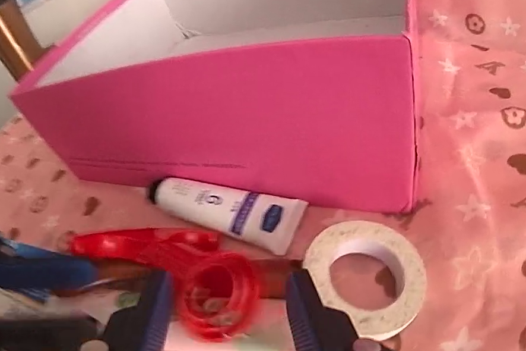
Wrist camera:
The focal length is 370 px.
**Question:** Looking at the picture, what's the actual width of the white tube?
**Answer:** ~0.028 m

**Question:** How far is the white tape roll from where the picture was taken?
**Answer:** ~0.163 m

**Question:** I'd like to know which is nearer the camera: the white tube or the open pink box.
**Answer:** the open pink box

